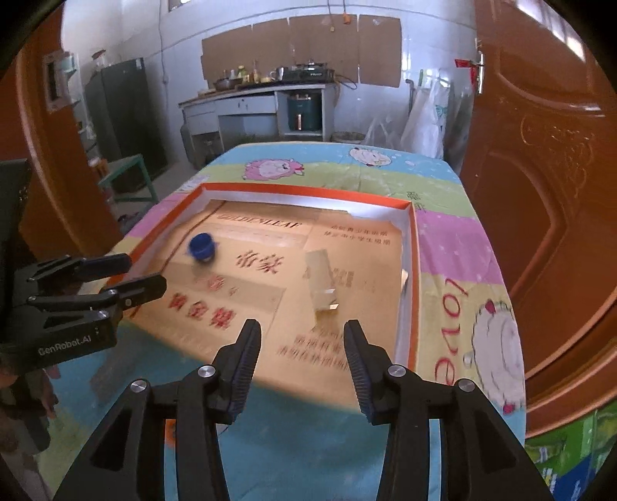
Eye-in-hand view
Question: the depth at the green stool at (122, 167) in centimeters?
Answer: 106.6 centimeters

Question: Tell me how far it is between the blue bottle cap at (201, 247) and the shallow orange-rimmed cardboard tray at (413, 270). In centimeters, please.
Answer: 21.6 centimeters

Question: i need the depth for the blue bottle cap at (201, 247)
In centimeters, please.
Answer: 24.5 centimeters

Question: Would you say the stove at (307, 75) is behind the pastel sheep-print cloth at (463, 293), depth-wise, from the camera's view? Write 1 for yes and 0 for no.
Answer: 1

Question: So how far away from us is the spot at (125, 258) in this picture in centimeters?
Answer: 17.6 centimeters

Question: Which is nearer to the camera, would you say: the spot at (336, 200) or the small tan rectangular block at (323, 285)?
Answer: The small tan rectangular block at (323, 285)

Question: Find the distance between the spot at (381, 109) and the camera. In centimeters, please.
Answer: 155.8 centimeters

